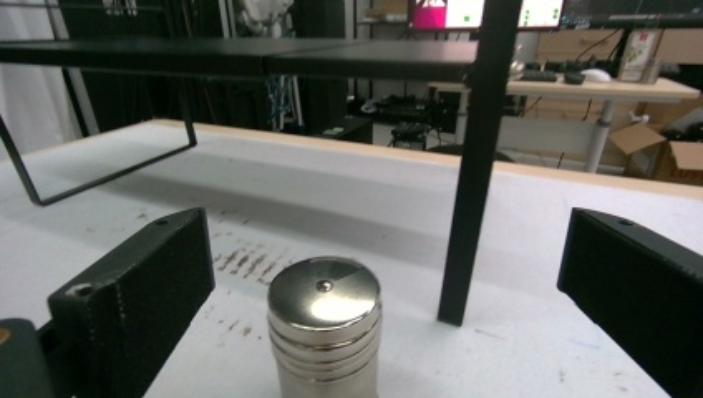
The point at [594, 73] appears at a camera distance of 120 cm.
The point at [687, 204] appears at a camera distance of 35 cm.
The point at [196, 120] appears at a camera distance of 151 cm.
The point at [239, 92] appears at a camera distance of 201 cm.
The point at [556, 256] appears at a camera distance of 28 cm.
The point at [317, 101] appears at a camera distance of 248 cm.
